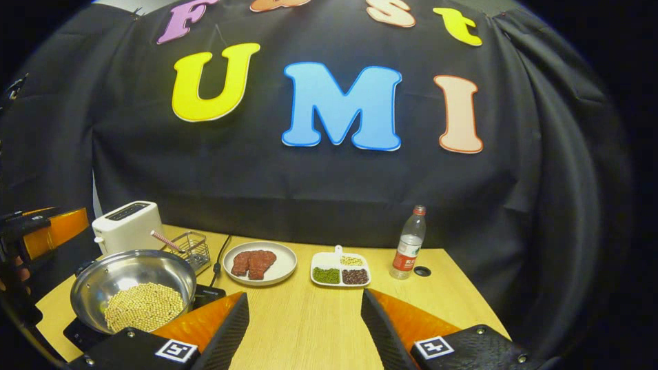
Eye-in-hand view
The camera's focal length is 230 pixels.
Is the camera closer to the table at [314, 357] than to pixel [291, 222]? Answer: Yep
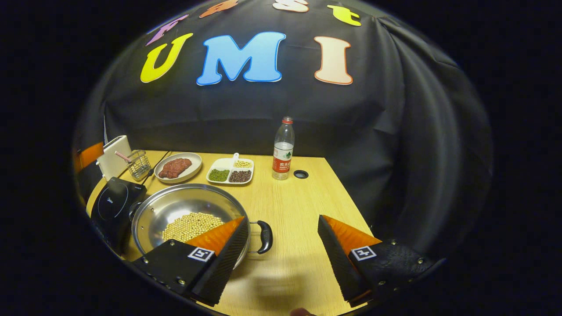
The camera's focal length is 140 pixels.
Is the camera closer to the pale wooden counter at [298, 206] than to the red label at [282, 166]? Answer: Yep
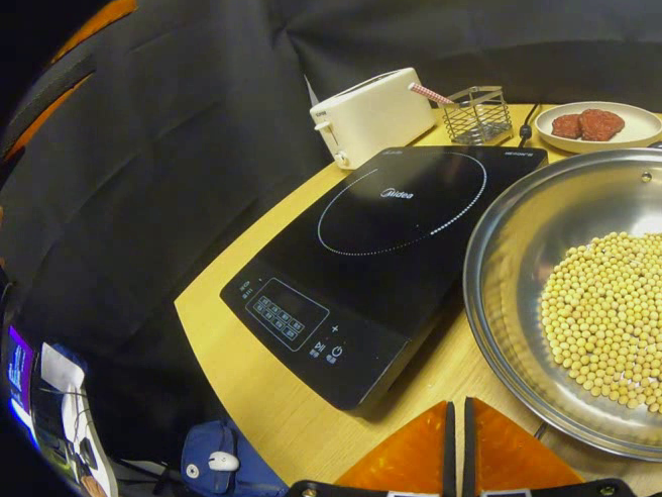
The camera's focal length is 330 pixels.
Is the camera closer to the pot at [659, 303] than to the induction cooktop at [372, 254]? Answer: Yep
